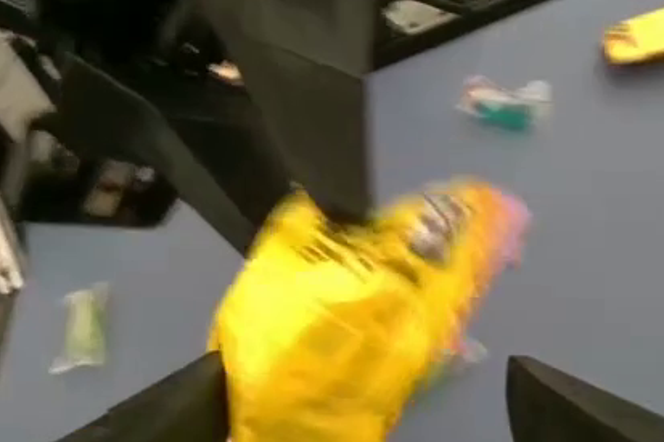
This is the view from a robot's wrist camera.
The sideways correction needed to align the end effector with the yellow packet seen at column 344, row 309 is 7 mm left.
The yellow packet seen at column 344, row 309 appears at a camera distance of 85 mm.
